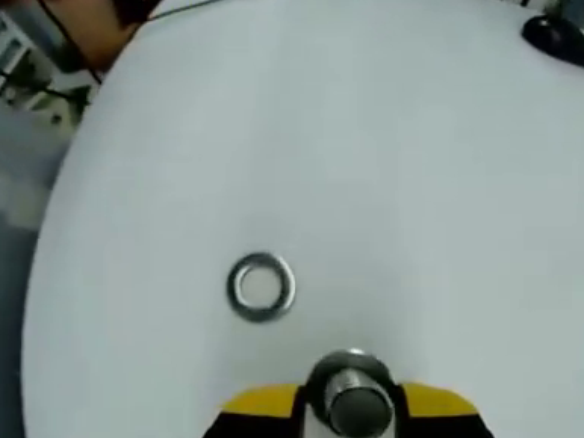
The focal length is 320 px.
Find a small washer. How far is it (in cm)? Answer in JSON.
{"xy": [259, 260], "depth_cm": 16.3}
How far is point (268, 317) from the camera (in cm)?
15.3
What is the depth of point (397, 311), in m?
0.156
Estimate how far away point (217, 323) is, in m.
0.152
